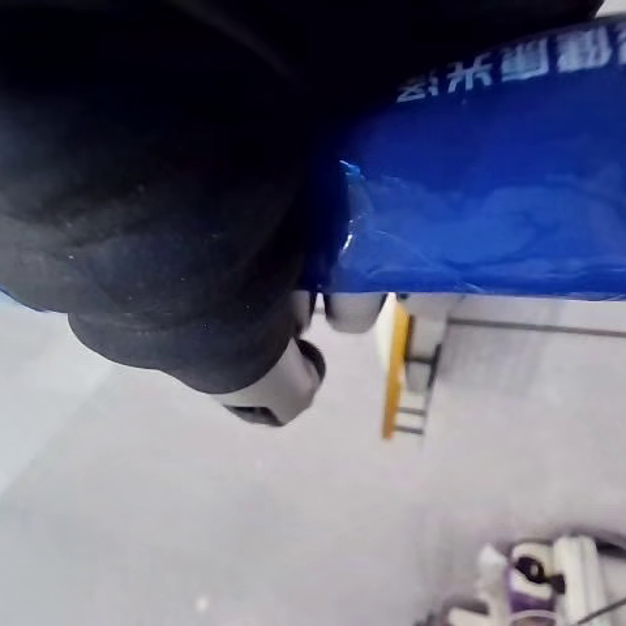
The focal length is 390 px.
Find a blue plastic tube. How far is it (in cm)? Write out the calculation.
Position in the image: (535, 196)
Endpoints: (526, 42), (526, 295)
Apparent span = 295 - 42 = 253 px
Real span ~ 3.9 cm
Distance from the camera = focal length * real span / apparent span = 390 * 3.9 / 253 = 6.0 cm
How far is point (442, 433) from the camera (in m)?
0.626
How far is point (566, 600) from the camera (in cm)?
56.7
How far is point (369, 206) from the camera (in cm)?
7.0
